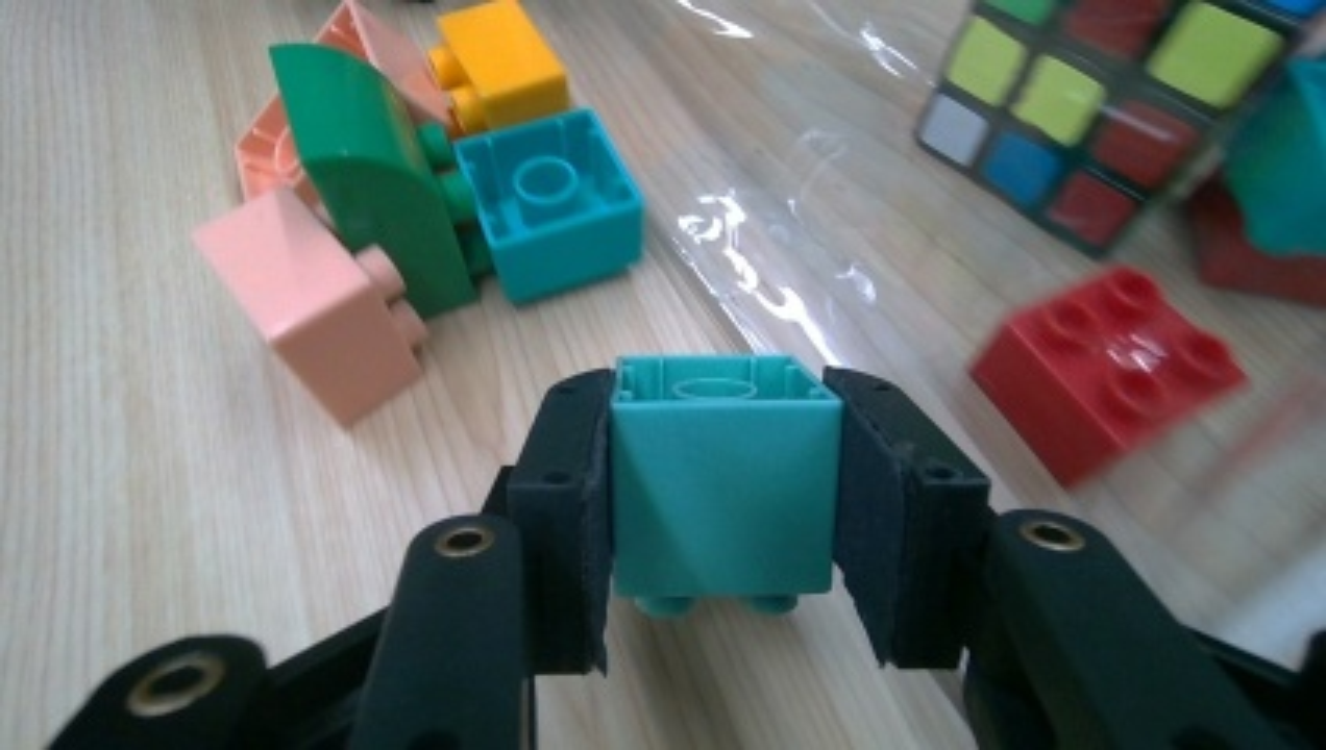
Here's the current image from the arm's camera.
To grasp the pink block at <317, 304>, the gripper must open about 0.025 metres.
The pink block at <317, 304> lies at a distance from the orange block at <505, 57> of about 0.070 metres.
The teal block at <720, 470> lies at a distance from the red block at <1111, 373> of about 0.082 metres.
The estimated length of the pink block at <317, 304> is 0.043 metres.
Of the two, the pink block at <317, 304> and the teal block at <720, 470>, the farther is the pink block.
